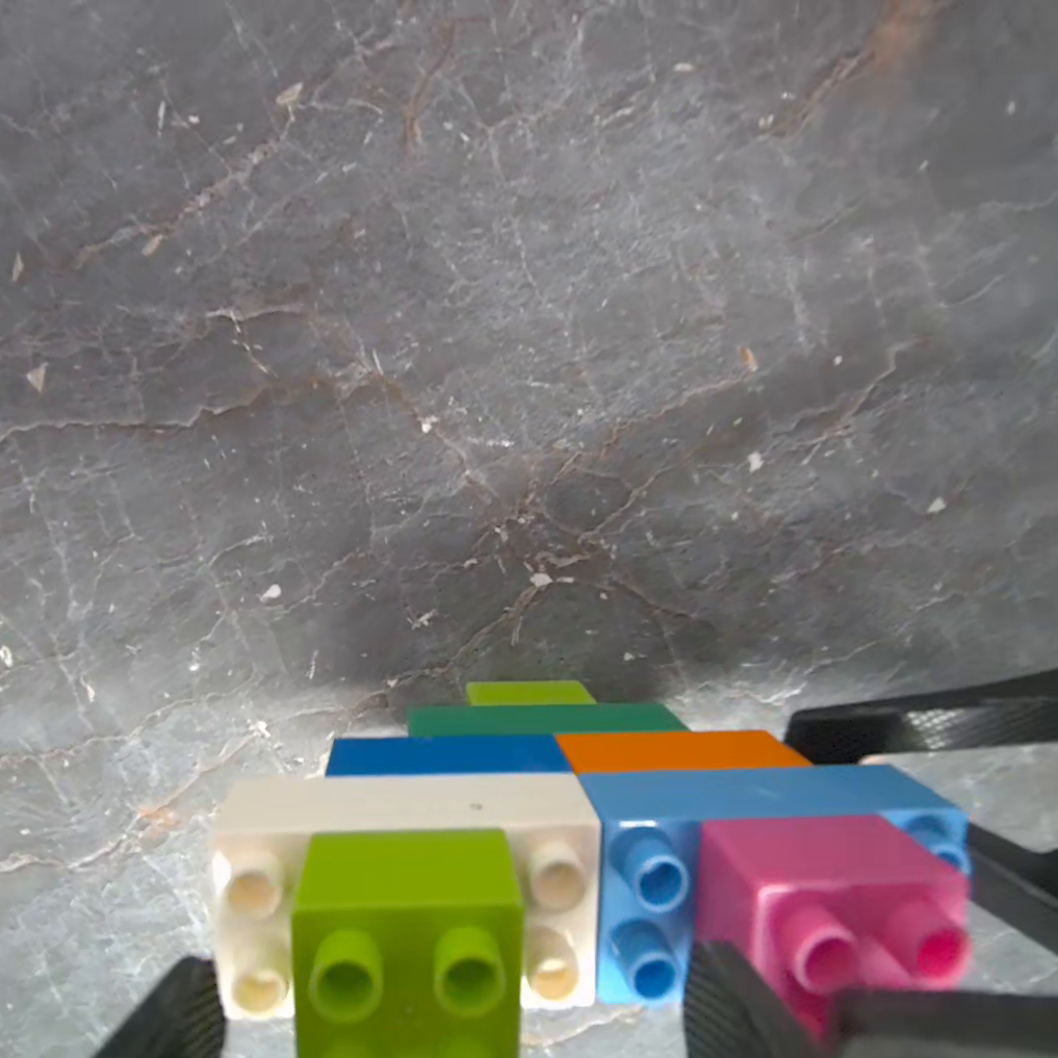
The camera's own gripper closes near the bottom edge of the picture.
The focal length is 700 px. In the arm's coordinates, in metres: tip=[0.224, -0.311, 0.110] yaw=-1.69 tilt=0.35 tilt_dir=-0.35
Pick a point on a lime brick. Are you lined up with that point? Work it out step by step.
Lime brick: pixel (408, 903)
Spot straight below the gripper: (443, 1001)
Gap right in the picture ≈ -0.005 m
Gap up in the picture ≈ 0.014 m
Picture right, in the arm's axes = (cos(yaw), sin(yaw)) = (cos(-1.69), sin(-1.69)) = (-0.119, -0.993)
Picture up, in the arm's axes = (-sin(yaw), cos(yaw)) = (0.993, -0.119)
Move = gap right × picture right + gap up × picture up = -0.005 × (-0.119, -0.993) + 0.014 × (0.993, -0.119) = (0.014, 0.003) m
Target = tip + move = (0.224, -0.311) + (0.014, 0.003) = (0.238, -0.308) m
Distance to move = √(0.014² + 0.003²) = 0.014 m
Lined up (within 0.02 m)? 0.014 < 0.02, so yes
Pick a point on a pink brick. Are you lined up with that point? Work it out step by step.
Pink brick: pixel (831, 899)
Spot straight below the gripper: (443, 1001)
Gap right in the picture ≈ 0.057 m
Gap up in the picture ≈ 0.010 m
Picture right, in the arm's axes = (cos(yaw), sin(yaw)) = (cos(-1.69), sin(-1.69)) = (-0.119, -0.993)
Picture up, in the arm's axes = (-sin(yaw), cos(yaw)) = (0.993, -0.119)
Move = gap right × picture right + gap up × picture up = 0.057 × (-0.119, -0.993) + 0.010 × (0.993, -0.119) = (0.003, -0.058) m
Target = tip + move = (0.224, -0.311) + (0.003, -0.058) = (0.227, -0.369) m
Distance to move = √(0.003² + (-0.058)²) = 0.058 m
Lined up (within 0.02 m)? 0.058 ≥ 0.02, so no
